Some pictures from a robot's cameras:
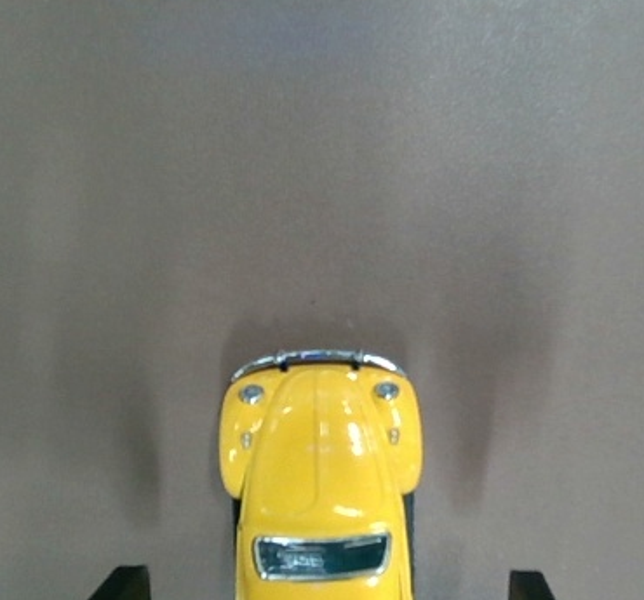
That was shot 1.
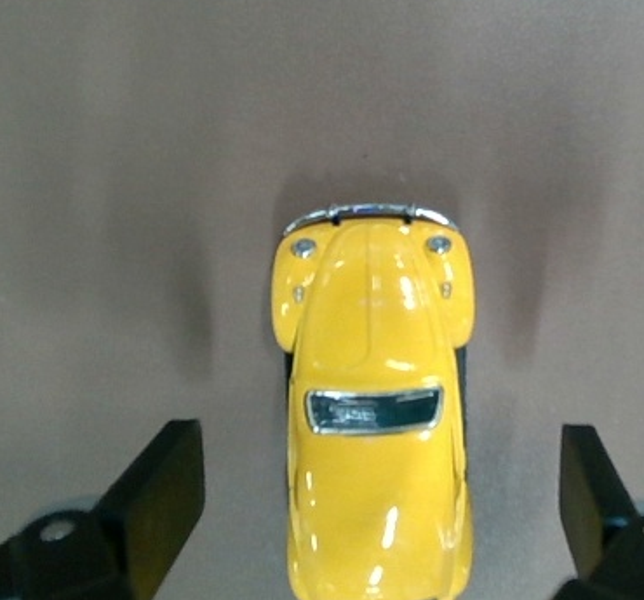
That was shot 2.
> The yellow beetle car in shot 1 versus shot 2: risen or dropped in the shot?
dropped
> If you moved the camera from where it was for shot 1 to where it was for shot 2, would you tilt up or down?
down
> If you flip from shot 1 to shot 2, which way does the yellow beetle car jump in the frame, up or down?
up
